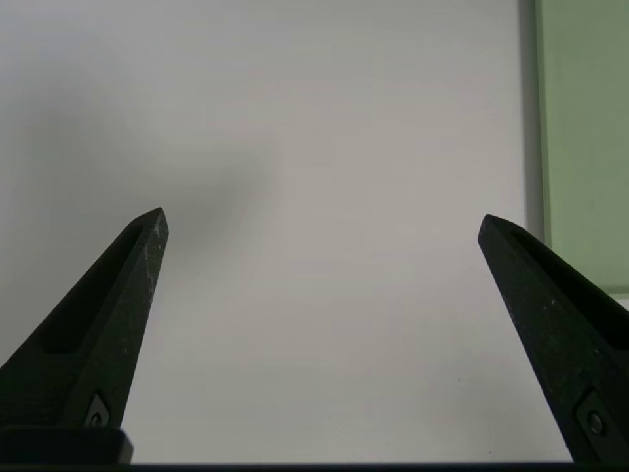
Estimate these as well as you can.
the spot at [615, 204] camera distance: 29.8 cm.
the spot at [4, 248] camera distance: 28.2 cm.
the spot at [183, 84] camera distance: 29.4 cm.
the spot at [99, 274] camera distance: 8.9 cm.
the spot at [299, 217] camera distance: 29.1 cm.
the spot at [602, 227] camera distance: 29.6 cm.
